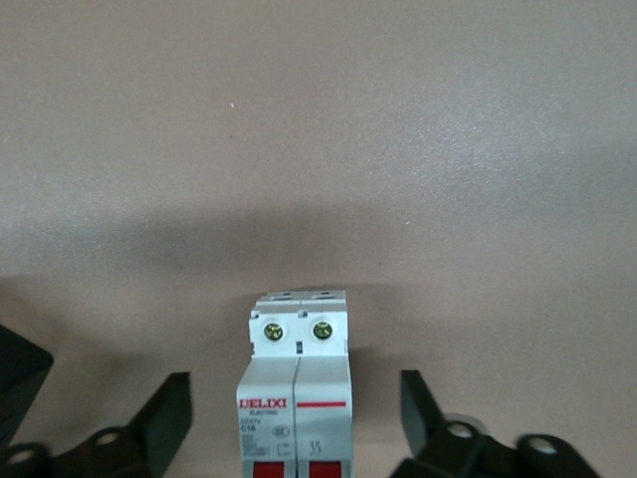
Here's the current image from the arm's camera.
As far as I can tell, the circuit breaker near (297, 398) is 13 centimetres from the camera.
The distance from the camera to the surface at (422, 372) is 19 centimetres.
In this image, the depth of the surface at (582, 352) is roughly 19 centimetres.
Measured in 3D, the distance from the surface at (405, 308) to the circuit breaker near (297, 398) is 8 centimetres.
Of the surface at (215, 211) and the surface at (127, 443), the one in front from the camera's view is the surface at (127, 443).
Seen from the camera, the surface at (369, 66) lies at a depth of 17 centimetres.
The vector from the surface at (422, 372) to the surface at (582, 352) has a length of 8 centimetres.
